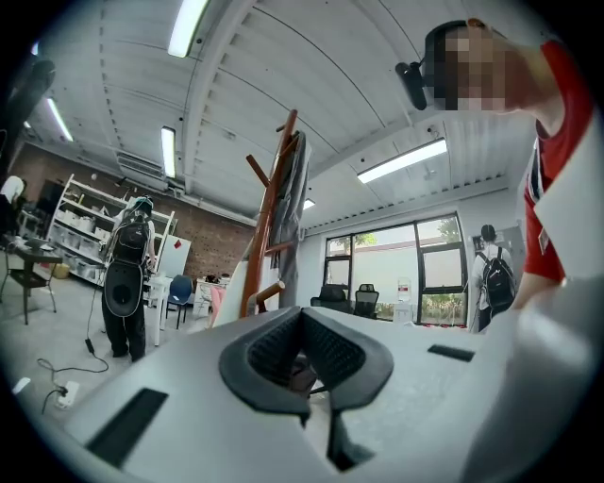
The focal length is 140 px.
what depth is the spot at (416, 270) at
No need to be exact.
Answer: 253cm
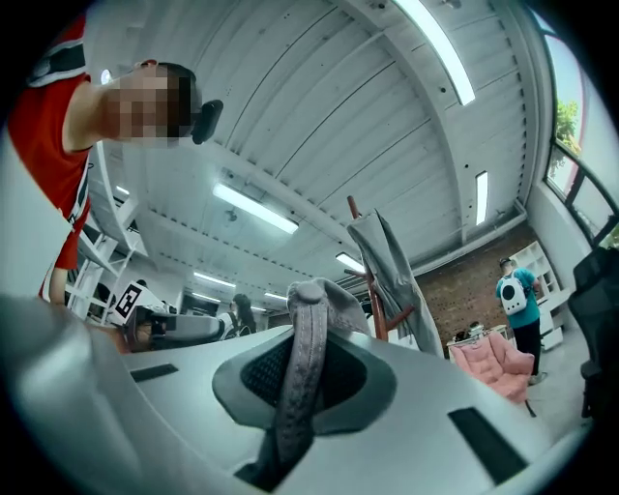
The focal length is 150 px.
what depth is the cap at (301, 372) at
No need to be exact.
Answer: 7cm
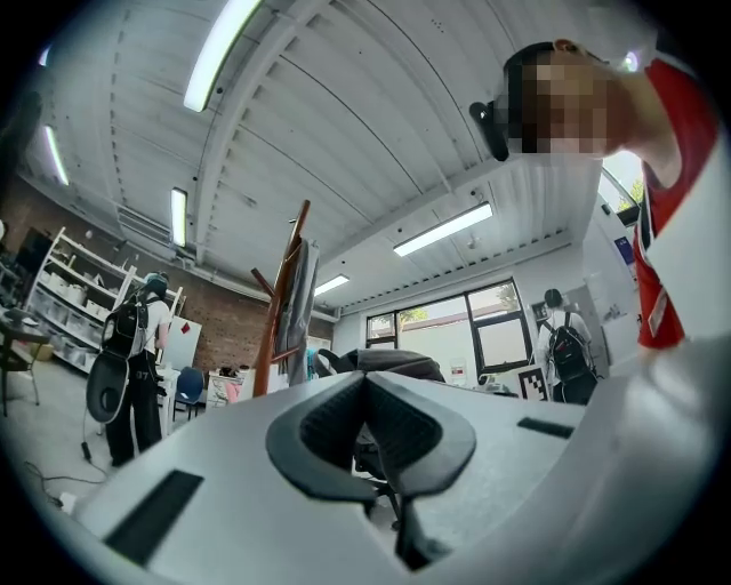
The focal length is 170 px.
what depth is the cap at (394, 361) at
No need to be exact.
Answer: 22cm
